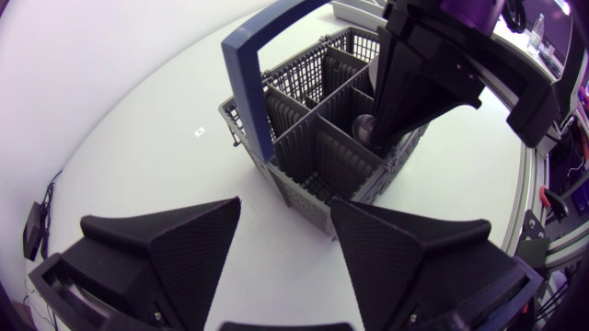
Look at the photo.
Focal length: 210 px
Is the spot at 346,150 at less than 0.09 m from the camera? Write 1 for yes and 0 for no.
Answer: 0
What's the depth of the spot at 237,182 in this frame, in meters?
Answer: approximately 0.280 m
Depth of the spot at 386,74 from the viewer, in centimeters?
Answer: approximately 11.9 cm
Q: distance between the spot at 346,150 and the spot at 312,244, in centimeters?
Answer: approximately 12.1 cm
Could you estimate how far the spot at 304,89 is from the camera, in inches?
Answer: approximately 10.4 in
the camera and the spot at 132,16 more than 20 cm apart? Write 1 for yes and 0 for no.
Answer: 1
